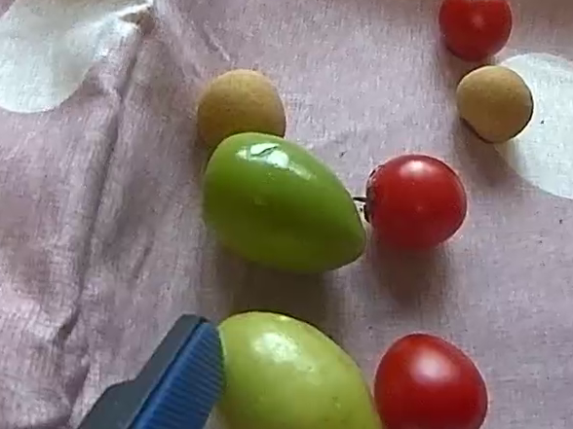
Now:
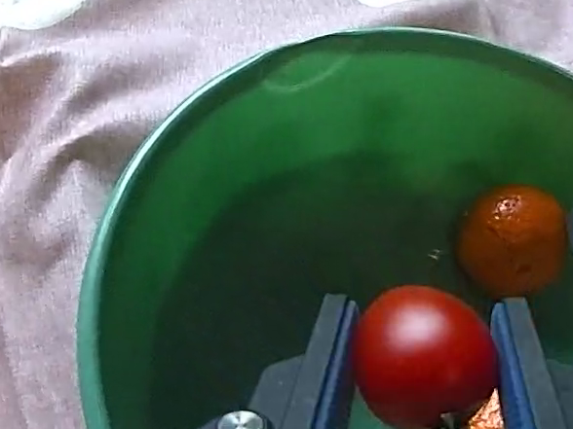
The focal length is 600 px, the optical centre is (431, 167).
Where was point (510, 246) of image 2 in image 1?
out of view
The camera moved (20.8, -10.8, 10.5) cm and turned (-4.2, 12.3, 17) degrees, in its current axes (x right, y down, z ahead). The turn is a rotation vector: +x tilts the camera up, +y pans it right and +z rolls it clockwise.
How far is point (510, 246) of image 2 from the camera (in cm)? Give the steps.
Same point in image 1: out of view, so can't triangulate
Estimated depth: about 21.1 cm
